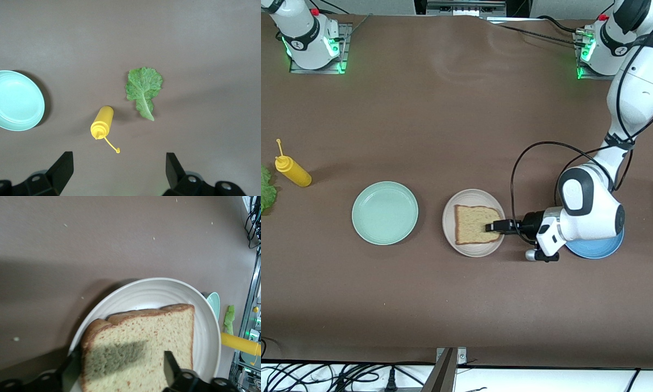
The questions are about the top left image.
Operator: How far must I push the gripper forward so the fingertips line up with the lettuce leaf at <143, 89>?
Robot: 0.336 meters
Operator: Is the gripper to the left of the lettuce leaf at <143, 89> in the image?
Robot: yep
